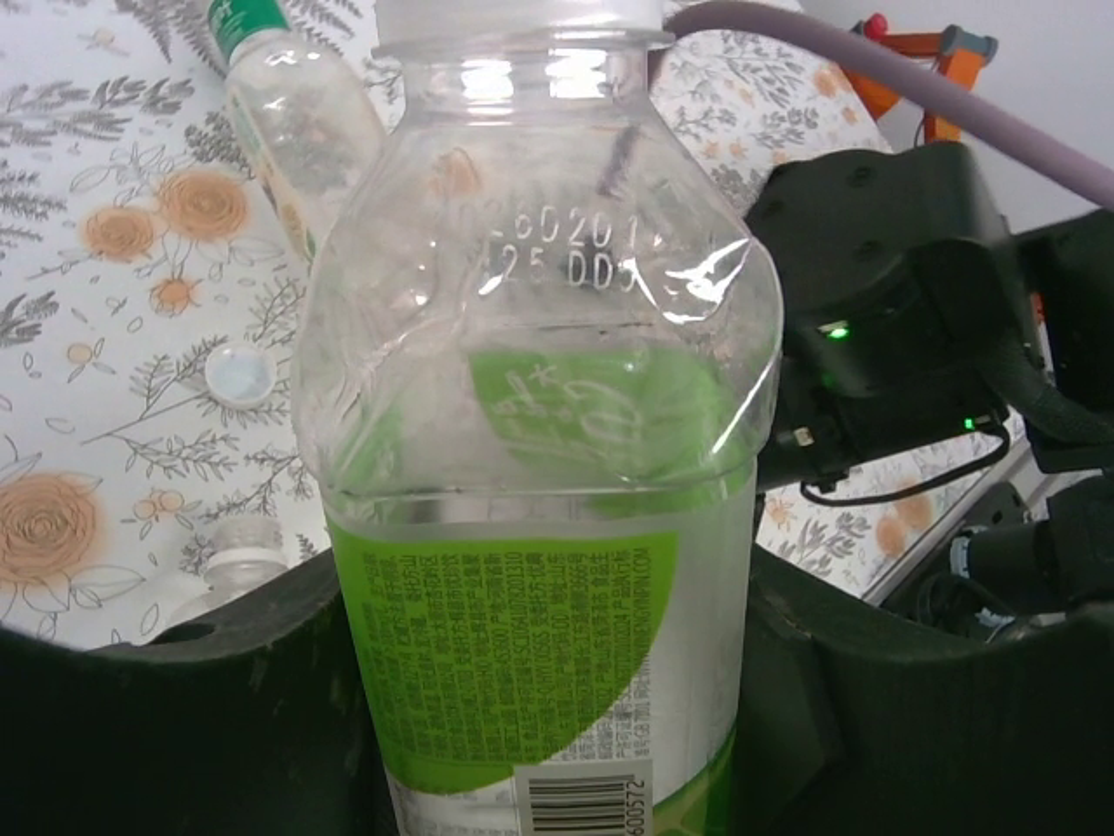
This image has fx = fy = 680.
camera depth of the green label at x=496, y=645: 0.075 m
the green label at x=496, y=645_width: 0.034 m
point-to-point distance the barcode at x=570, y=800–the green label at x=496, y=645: 0.023 m
